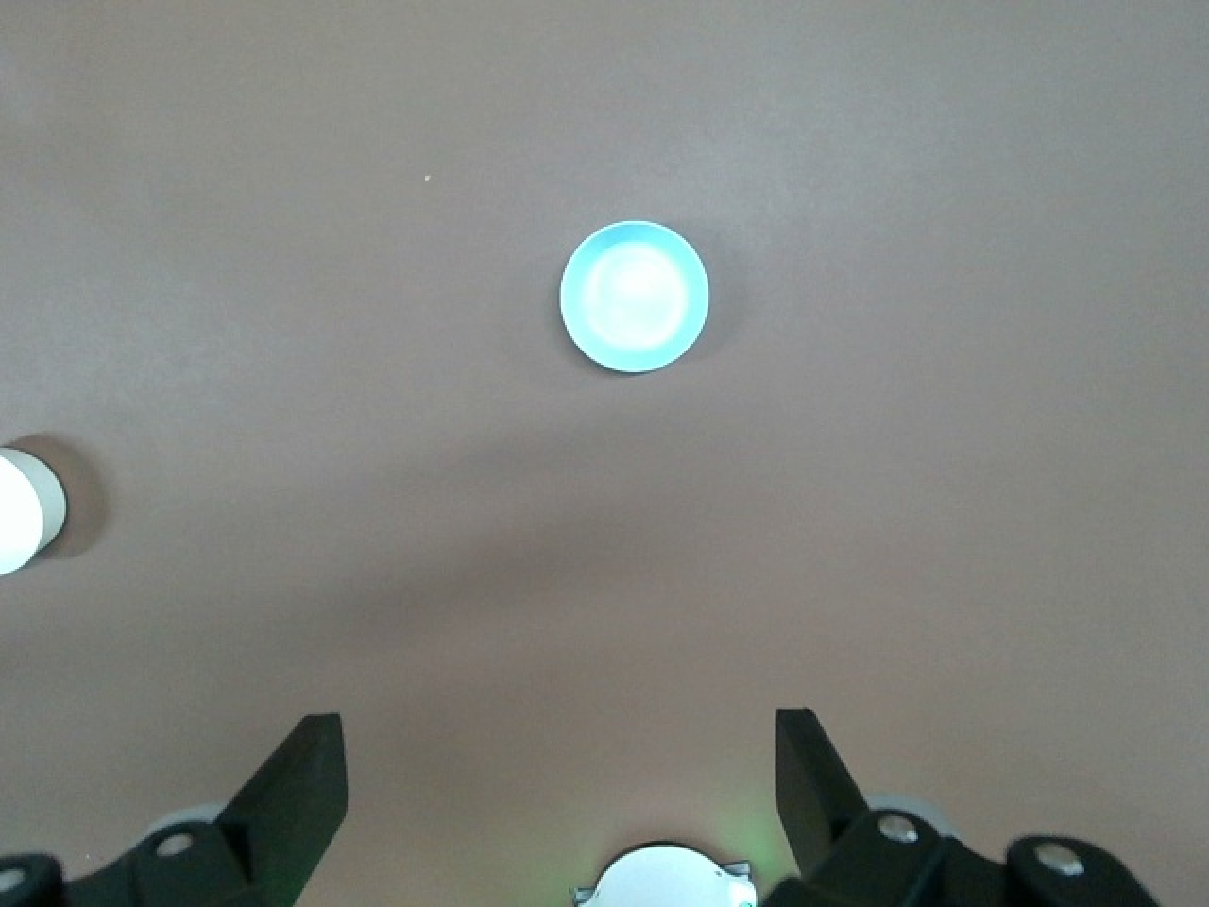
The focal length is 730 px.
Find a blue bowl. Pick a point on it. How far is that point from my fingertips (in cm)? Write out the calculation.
Where the fingertips would meet: pixel (561, 722), depth ≈ 16.4 cm
Blue bowl: pixel (635, 284), depth ≈ 62.0 cm
Forward = object depth − fingertip depth = 62.0 − 16.4 = 45.6 cm
Right of the fingertips ≈ 3.3 cm
Down from the fingertips ≈ -20.5 cm
Straight-line distance = √(forward² + right² + down²) = √(45.6² + 3.3² + (-20.5)²) = 50.1 cm
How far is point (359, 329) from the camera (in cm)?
64.3
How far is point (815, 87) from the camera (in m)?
0.59
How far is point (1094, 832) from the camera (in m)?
0.72
